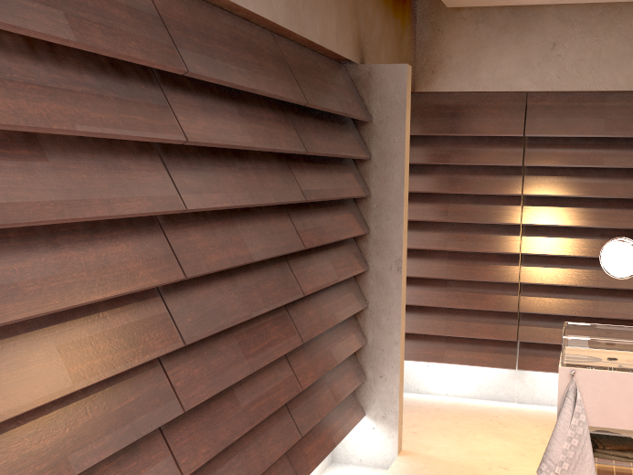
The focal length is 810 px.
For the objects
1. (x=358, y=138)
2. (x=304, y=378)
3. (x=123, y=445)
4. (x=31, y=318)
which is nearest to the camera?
(x=31, y=318)

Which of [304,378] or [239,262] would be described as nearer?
[239,262]

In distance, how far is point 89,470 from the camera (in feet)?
6.63

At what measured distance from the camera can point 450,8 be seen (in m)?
5.26

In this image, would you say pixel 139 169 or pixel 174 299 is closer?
pixel 139 169

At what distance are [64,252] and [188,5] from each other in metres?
1.00

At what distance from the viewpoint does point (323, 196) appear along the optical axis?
3.41 metres

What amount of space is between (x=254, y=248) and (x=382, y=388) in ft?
5.50

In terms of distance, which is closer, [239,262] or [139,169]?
[139,169]

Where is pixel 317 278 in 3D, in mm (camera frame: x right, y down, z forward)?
(5, 171, 3437)

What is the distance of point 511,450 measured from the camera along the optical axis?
4.26m

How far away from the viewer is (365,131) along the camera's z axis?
13.5ft

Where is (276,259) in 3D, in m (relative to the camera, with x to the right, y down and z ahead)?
(-0.15, 0.09, 3.15)

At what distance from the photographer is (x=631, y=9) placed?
4.90 metres

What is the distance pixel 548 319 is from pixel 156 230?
3.56 meters

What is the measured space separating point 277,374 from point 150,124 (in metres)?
1.34

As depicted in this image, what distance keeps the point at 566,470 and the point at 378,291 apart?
135cm

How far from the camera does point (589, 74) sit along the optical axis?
16.4ft

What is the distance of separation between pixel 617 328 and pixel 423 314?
208 centimetres

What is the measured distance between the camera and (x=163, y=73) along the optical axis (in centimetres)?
233

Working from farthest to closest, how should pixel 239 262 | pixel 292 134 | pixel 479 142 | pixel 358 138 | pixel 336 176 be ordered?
pixel 479 142 → pixel 358 138 → pixel 336 176 → pixel 292 134 → pixel 239 262

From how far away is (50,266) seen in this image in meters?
1.80

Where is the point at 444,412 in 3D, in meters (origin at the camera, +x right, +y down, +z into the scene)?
(0.78, 1.07, 4.94)
